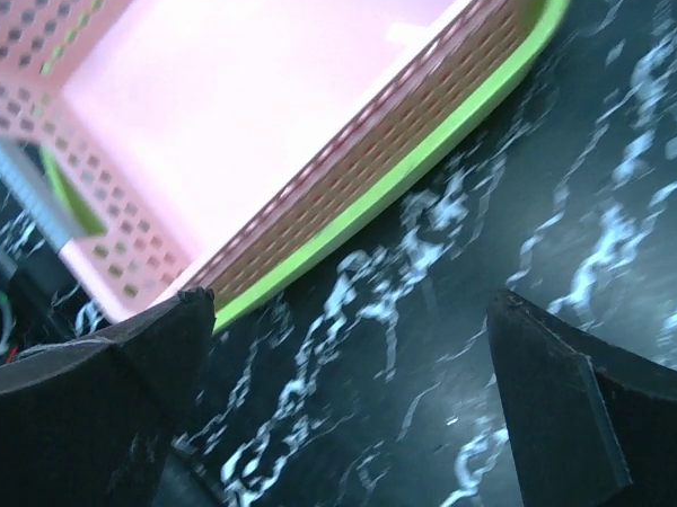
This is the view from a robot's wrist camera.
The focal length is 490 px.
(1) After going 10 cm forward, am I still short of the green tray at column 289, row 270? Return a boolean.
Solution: false
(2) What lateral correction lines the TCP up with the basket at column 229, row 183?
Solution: 8.8 cm to the left
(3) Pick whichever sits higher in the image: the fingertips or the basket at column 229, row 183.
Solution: the basket at column 229, row 183
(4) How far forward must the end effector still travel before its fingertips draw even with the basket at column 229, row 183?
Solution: 16.5 cm
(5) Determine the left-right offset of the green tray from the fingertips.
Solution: 3.8 cm to the left
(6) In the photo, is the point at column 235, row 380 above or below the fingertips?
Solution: below
